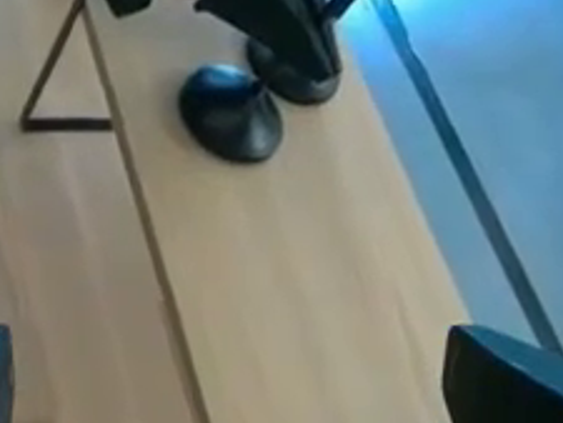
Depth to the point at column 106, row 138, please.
0.64 m.
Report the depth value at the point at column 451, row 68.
2.52 m.
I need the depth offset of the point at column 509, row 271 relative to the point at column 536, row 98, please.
-0.49 m.
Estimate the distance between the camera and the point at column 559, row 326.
2.16 m.
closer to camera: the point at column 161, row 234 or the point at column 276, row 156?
The point at column 161, row 234.
